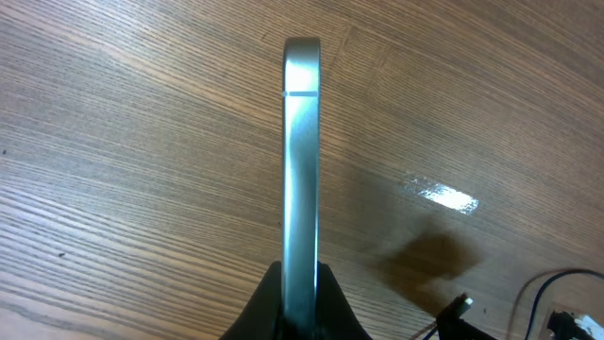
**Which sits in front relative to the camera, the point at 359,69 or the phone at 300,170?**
The phone at 300,170.

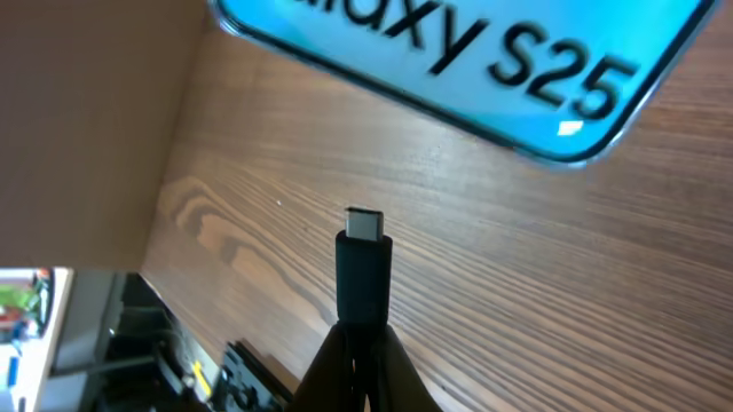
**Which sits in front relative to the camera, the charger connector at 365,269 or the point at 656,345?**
The charger connector at 365,269.

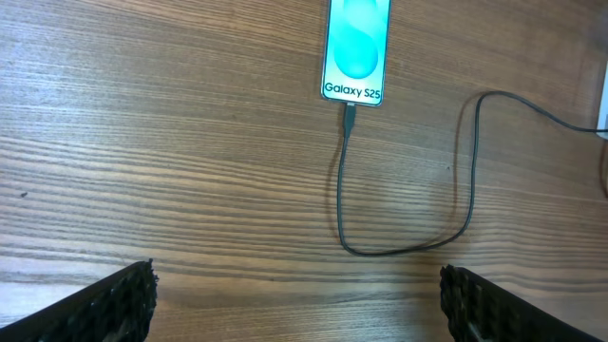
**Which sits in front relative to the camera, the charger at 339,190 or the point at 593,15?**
The charger at 339,190.

